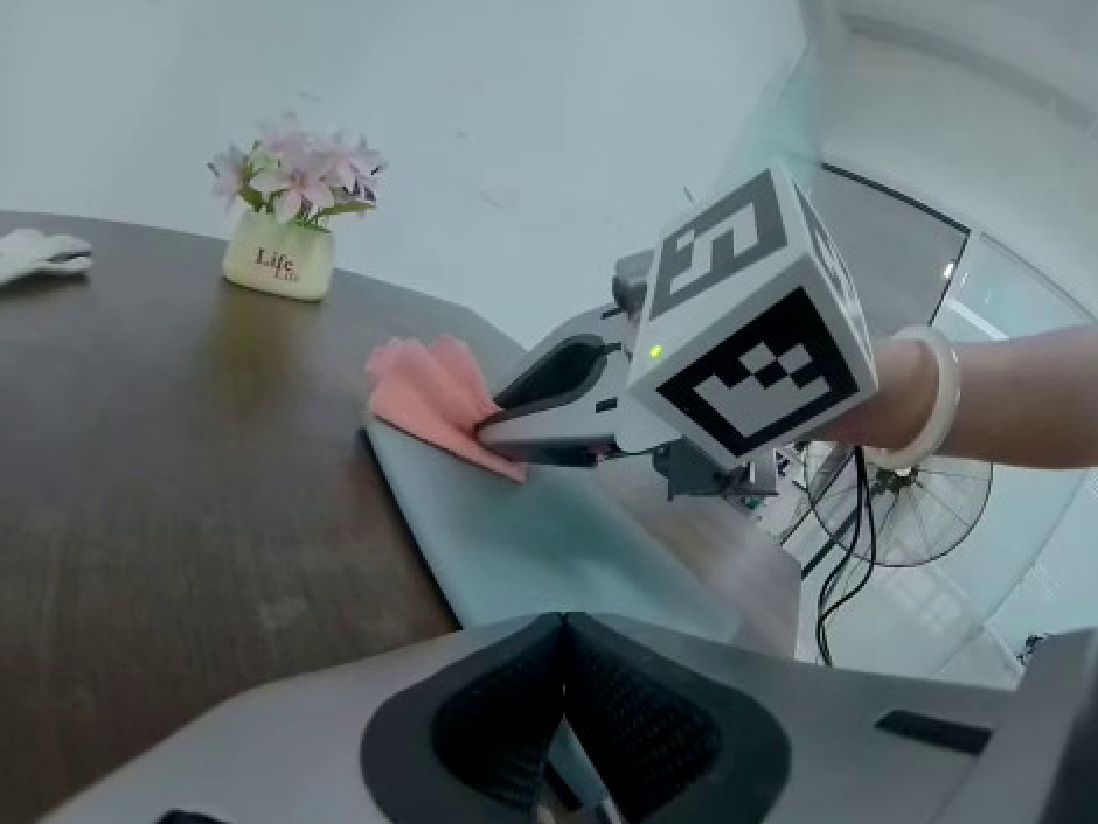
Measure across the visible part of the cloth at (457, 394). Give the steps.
Actual span: about 5.9 cm
Endpoints: (432, 445), (476, 357)
Apparent span = sqrt((476 - 432)^2 + (445 - 357)^2) = 98 px
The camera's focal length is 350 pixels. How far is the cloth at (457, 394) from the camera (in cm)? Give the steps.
Depth = focal length * actual span / apparent span = 350 * 5.9 / 98 = 21.1 cm
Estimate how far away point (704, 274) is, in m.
0.10
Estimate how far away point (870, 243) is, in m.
1.76
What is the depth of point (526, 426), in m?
0.19
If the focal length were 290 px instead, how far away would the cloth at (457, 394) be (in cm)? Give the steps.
Depth = focal length * actual span / apparent span = 290 * 5.9 / 98 = 17.5 cm
